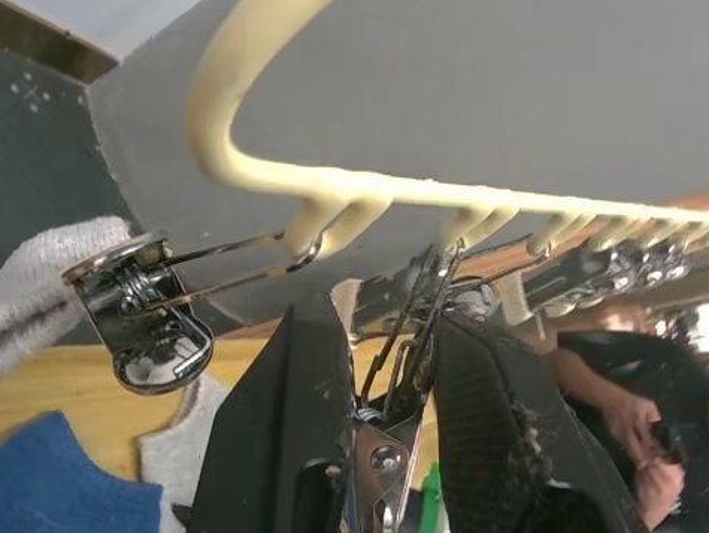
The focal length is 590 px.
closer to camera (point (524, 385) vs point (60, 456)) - point (524, 385)
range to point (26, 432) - 286 millimeters
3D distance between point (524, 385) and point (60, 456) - 288 millimeters
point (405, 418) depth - 109 millimeters
